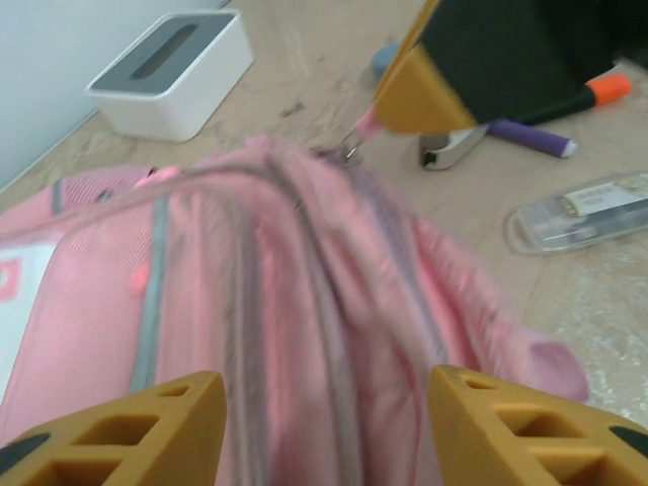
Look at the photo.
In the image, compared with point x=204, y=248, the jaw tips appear lower.
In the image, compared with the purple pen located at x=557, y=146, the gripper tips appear lower.
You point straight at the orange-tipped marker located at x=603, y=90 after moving 25 centimeters to the right and 4 centimeters up.
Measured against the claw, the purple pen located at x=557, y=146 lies right.
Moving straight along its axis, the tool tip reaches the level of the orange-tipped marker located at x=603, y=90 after 31 centimeters.
